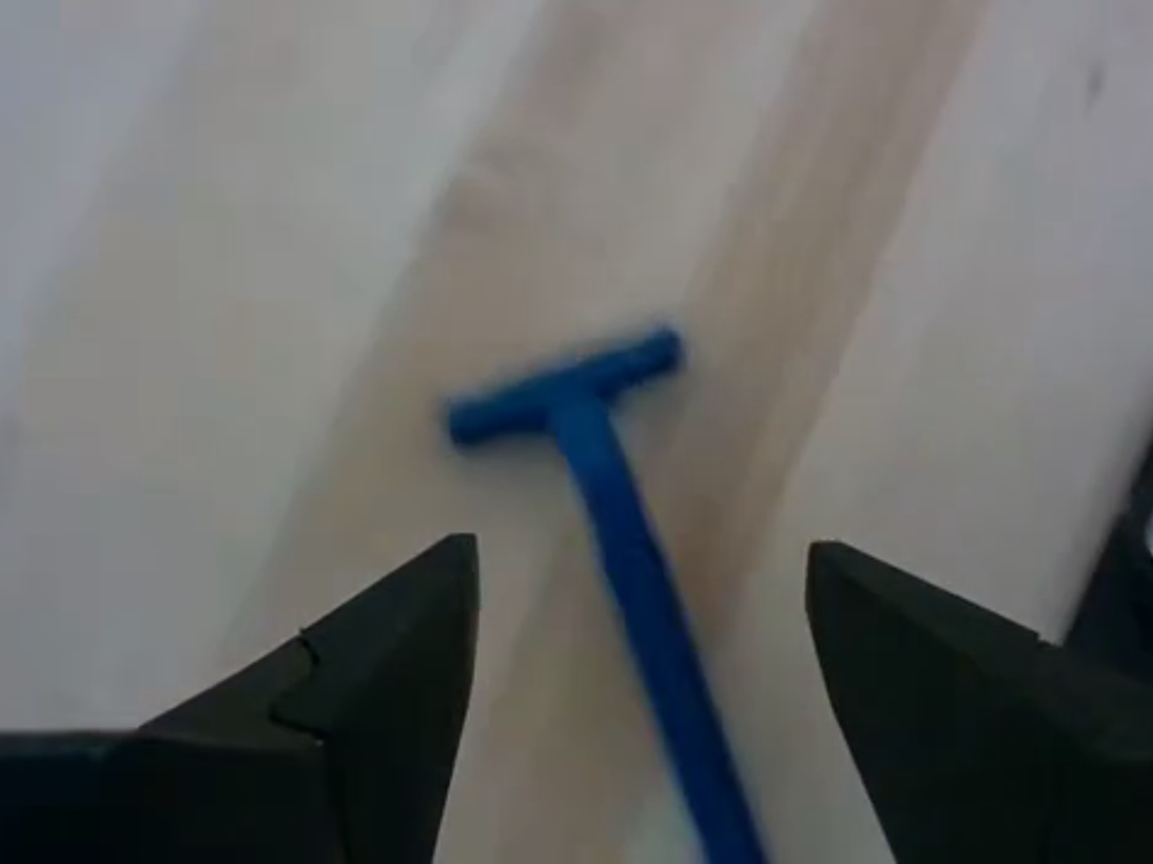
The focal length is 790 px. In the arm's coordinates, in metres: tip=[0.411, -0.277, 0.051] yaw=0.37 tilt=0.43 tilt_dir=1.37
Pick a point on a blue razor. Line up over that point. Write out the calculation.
Blue razor: at (616, 512)
Going straight down, the gripper lands at: (590, 543)
Gap right in the picture ≈ 0.004 m
Gap up in the picture ≈ 0.006 m
Picture right, in the arm's axes = (cos(yaw), sin(yaw)) = (cos(0.37), sin(0.37)) = (0.932, 0.362)
Picture up, in the arm's axes = (-sin(yaw), cos(yaw)) = (-0.362, 0.932)
Move = gap right × picture right + gap up × picture up = 0.004 × (0.932, 0.362) + 0.006 × (-0.362, 0.932) = (0.002, 0.007) m
Target = tip + move = (0.411, -0.277) + (0.002, 0.007) = (0.413, -0.270) m
Length of the move = √(0.002² + 0.007²) = 0.007 m
Lined up before the move (within 0.02 m)? 0.007 < 0.02, so yes
